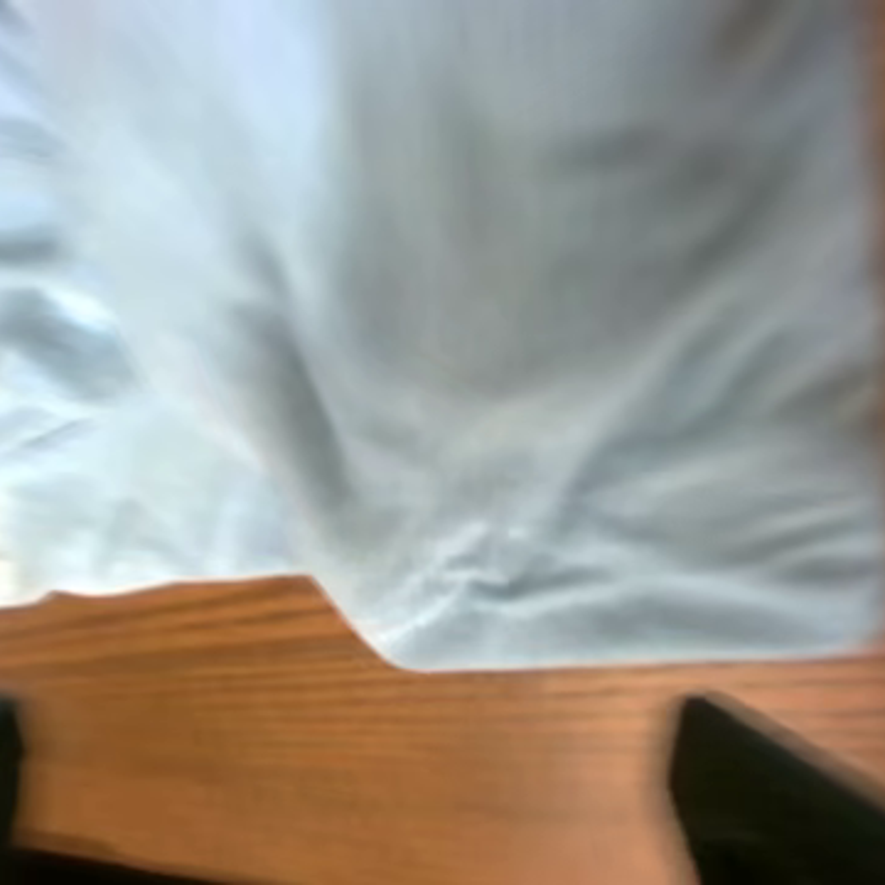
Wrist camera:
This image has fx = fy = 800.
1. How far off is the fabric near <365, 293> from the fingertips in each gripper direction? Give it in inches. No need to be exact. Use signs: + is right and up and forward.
(+0, +1, +5)
